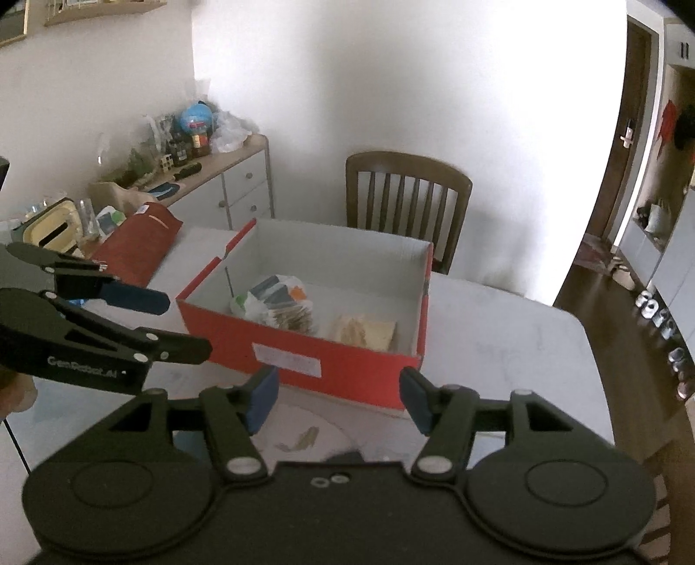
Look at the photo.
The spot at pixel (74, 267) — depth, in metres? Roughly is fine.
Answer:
About 0.17 m from the camera.
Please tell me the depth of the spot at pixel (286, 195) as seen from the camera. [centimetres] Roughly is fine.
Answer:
It's about 130 cm away.
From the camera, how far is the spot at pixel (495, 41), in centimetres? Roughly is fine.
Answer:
The depth is 68 cm.
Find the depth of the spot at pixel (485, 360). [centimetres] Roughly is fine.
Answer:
About 41 cm from the camera.
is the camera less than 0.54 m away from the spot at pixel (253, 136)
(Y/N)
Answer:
N.
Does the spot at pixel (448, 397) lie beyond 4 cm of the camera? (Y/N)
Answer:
Y.
